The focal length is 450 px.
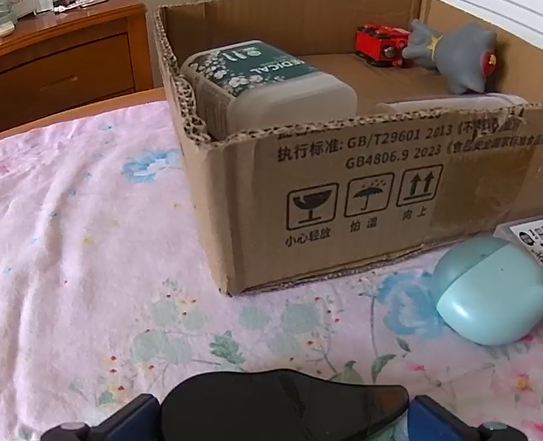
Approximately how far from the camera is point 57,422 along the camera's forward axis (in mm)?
141

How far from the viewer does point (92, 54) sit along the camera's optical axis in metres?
0.93

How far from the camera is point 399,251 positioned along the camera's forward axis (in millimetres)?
201

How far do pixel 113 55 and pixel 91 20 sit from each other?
0.359ft

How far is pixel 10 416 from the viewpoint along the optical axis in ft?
0.46

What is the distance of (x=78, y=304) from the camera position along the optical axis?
18.6 centimetres

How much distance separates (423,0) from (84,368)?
16.04 inches

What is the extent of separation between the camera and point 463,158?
0.17m

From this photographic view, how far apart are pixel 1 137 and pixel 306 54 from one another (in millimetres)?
269

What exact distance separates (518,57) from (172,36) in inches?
10.43

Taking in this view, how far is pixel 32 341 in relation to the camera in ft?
0.56

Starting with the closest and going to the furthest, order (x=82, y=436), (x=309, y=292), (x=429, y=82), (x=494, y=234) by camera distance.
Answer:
(x=82, y=436) → (x=309, y=292) → (x=494, y=234) → (x=429, y=82)

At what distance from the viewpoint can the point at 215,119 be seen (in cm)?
21.7

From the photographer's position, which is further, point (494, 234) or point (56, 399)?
point (494, 234)

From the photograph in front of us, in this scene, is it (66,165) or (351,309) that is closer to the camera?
(351,309)

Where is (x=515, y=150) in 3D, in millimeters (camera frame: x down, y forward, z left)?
(-35, 180, -109)

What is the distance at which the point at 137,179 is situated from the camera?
256 millimetres

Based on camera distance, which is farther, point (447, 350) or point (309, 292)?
point (309, 292)

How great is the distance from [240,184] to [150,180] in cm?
12.4

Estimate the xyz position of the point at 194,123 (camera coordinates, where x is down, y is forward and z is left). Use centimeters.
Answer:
(-3.4, 15.0, 2.6)

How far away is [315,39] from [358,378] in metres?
0.31

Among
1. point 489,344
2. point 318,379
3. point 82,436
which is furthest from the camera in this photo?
point 489,344

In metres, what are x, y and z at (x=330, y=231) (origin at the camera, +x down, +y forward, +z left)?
(0.004, 0.177, -0.023)
